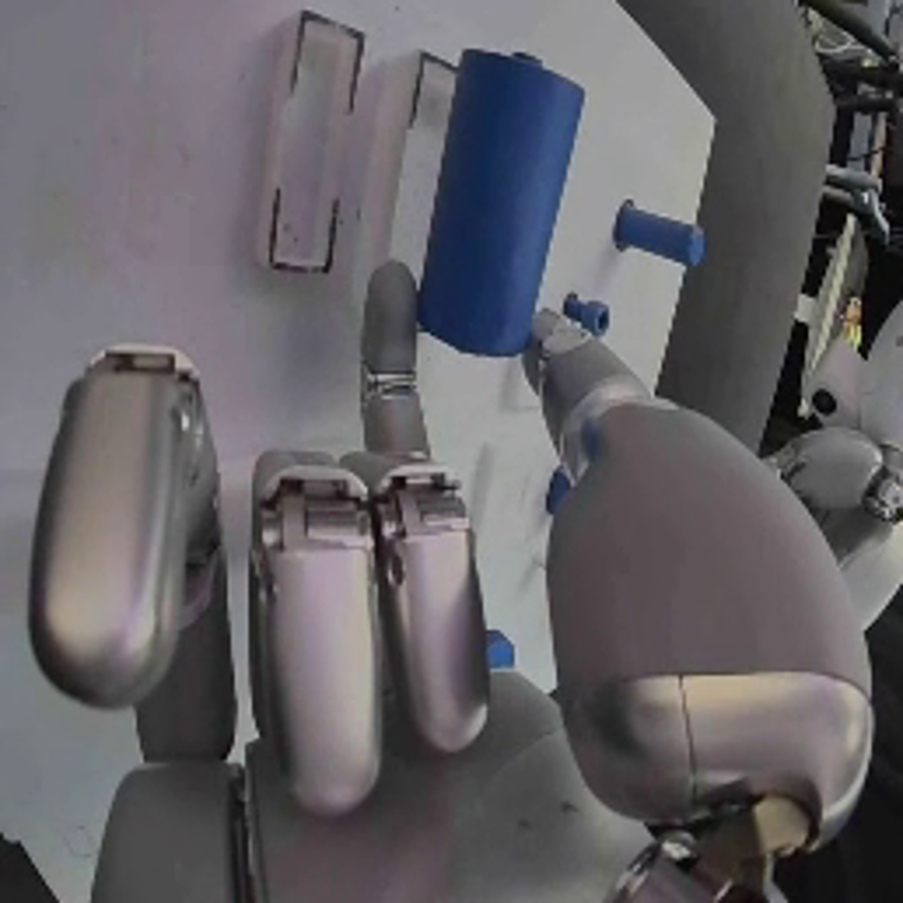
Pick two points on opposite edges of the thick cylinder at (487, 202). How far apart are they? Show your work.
Physical size ≈ 2.9 cm
Edge pixels: (439, 193), (553, 215)
Size in the image = √((553 − 439)² + (215 − 193)²) = 116 px
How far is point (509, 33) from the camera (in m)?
0.154
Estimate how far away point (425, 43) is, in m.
0.136
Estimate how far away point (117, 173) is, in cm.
9.1
